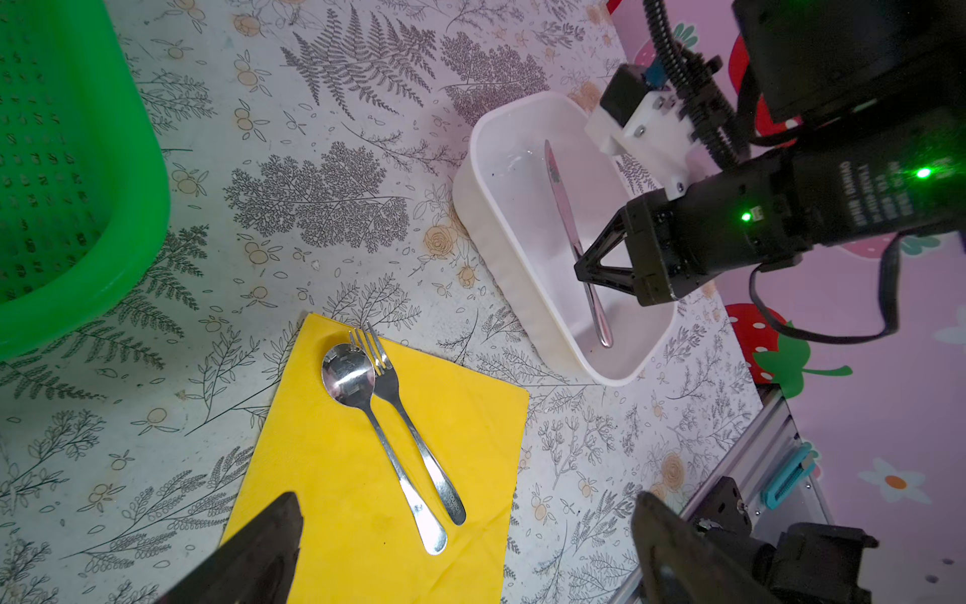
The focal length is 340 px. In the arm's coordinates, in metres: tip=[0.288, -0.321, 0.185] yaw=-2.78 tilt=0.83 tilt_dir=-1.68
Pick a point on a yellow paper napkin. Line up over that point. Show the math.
Yellow paper napkin: at (340, 471)
Spot straight below the gripper: (358, 451)
Offset right in the picture ≈ -0.012 m
Offset up in the picture ≈ -0.012 m
Picture right, in the arm's axes = (cos(yaw), sin(yaw)) = (cos(-2.78), sin(-2.78)) = (-0.935, -0.354)
Picture up, in the arm's axes = (-sin(yaw), cos(yaw)) = (0.354, -0.935)
Move = offset right · picture right + offset up · picture up = -0.012 · (-0.935, -0.354) + (-0.012) · (0.354, -0.935) = (0.007, 0.015) m
Target = tip + move = (0.288, -0.321) + (0.007, 0.015) = (0.295, -0.306) m
Distance to move = √(0.007² + 0.015²) = 0.017 m
Lined up to begin with (within 0.02 m)? 0.017 < 0.02, so yes
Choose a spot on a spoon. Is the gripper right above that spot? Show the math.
Spoon: at (347, 376)
Spot straight below the gripper: (358, 451)
Offset right in the picture ≈ -0.015 m
Offset up in the picture ≈ 0.048 m
Picture right, in the arm's axes = (cos(yaw), sin(yaw)) = (cos(-2.78), sin(-2.78)) = (-0.935, -0.354)
Picture up, in the arm's axes = (-sin(yaw), cos(yaw)) = (0.354, -0.935)
Move = offset right · picture right + offset up · picture up = -0.015 · (-0.935, -0.354) + 0.048 · (0.354, -0.935) = (0.031, -0.040) m
Target = tip + move = (0.288, -0.321) + (0.031, -0.040) = (0.319, -0.361) m
Distance to move = √(0.031² + (-0.040)²) = 0.051 m
Lined up (within 0.02 m)? 0.051 ≥ 0.02, so no
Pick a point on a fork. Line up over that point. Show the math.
Fork: at (389, 386)
Spot straight below the gripper: (358, 451)
Offset right in the picture ≈ 0.020 m
Offset up in the picture ≈ 0.044 m
Picture right, in the arm's axes = (cos(yaw), sin(yaw)) = (cos(-2.78), sin(-2.78)) = (-0.935, -0.354)
Picture up, in the arm's axes = (-sin(yaw), cos(yaw)) = (0.354, -0.935)
Move = offset right · picture right + offset up · picture up = 0.020 · (-0.935, -0.354) + 0.044 · (0.354, -0.935) = (-0.003, -0.048) m
Target = tip + move = (0.288, -0.321) + (-0.003, -0.048) = (0.285, -0.369) m
Distance to move = √((-0.003)² + (-0.048)²) = 0.048 m
Lined up to begin with (within 0.02 m)? 0.048 ≥ 0.02, so no
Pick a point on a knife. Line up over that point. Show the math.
Knife: at (561, 199)
Spot straight below the gripper: (358, 451)
Offset right in the picture ≈ 0.193 m
Offset up in the picture ≈ 0.233 m
Picture right, in the arm's axes = (cos(yaw), sin(yaw)) = (cos(-2.78), sin(-2.78)) = (-0.935, -0.354)
Picture up, in the arm's axes = (-sin(yaw), cos(yaw)) = (0.354, -0.935)
Move = offset right · picture right + offset up · picture up = 0.193 · (-0.935, -0.354) + 0.233 · (0.354, -0.935) = (-0.098, -0.286) m
Target = tip + move = (0.288, -0.321) + (-0.098, -0.286) = (0.190, -0.607) m
Distance to move = √((-0.098)² + (-0.286)²) = 0.302 m
Lined up to begin with (within 0.02 m)? 0.302 ≥ 0.02, so no
